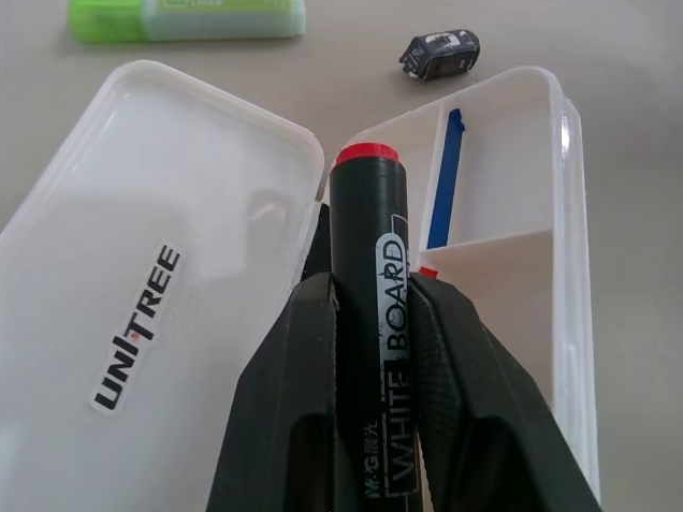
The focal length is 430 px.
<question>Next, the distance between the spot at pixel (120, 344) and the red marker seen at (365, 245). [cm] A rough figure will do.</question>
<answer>9 cm</answer>
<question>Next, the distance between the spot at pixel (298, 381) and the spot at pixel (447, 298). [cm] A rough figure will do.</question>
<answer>3 cm</answer>
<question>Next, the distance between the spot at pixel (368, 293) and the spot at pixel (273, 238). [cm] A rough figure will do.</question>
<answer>8 cm</answer>
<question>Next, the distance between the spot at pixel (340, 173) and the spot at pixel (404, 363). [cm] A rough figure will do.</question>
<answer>5 cm</answer>
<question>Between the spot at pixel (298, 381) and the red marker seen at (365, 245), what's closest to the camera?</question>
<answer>the spot at pixel (298, 381)</answer>
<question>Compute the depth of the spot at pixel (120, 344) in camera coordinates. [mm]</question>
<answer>127 mm</answer>
